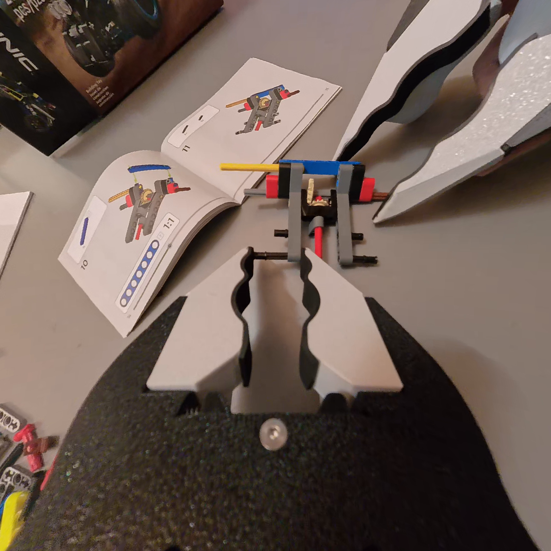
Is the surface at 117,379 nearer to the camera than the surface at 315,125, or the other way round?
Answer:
The surface at 117,379
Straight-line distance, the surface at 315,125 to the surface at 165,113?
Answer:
15.2 cm
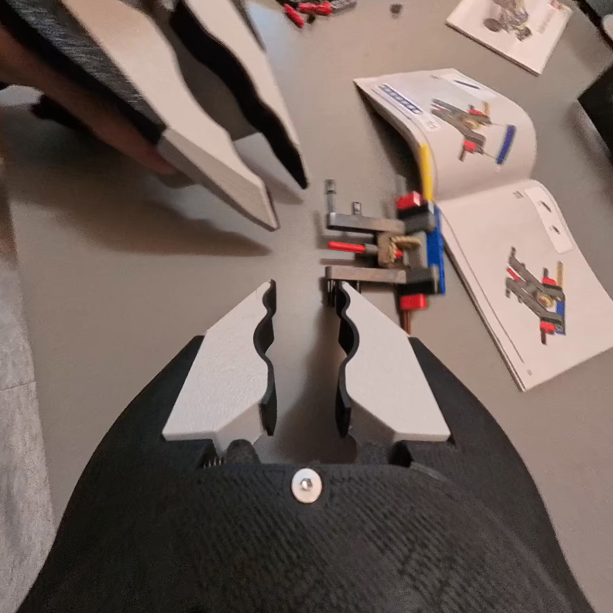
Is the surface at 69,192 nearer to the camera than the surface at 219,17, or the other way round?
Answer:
The surface at 219,17
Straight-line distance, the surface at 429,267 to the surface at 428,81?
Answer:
18.2 cm
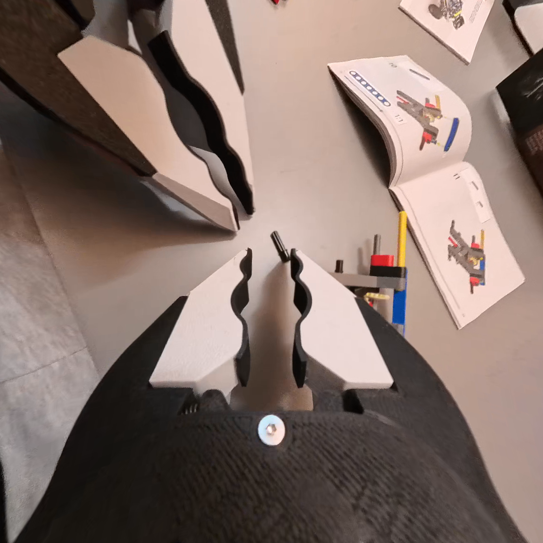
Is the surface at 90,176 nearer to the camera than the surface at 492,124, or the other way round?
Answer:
The surface at 90,176
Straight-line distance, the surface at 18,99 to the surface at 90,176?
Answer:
6.3 cm
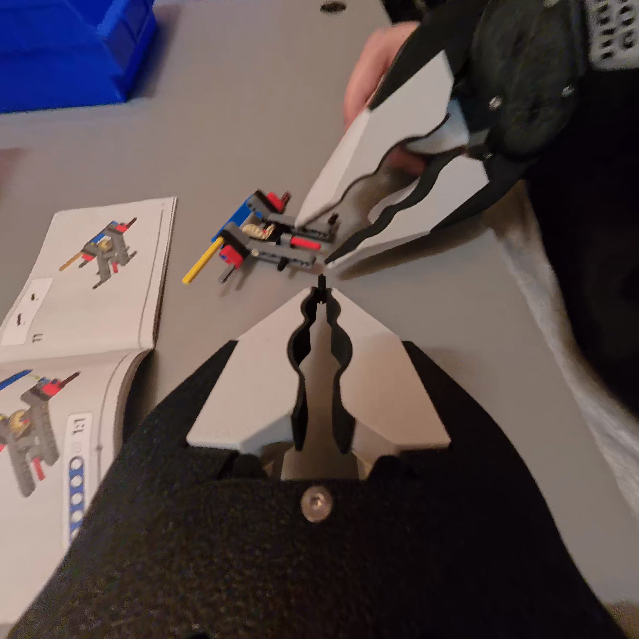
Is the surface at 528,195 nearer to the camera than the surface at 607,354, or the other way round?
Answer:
The surface at 607,354
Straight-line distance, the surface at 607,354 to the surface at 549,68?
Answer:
19.5 cm
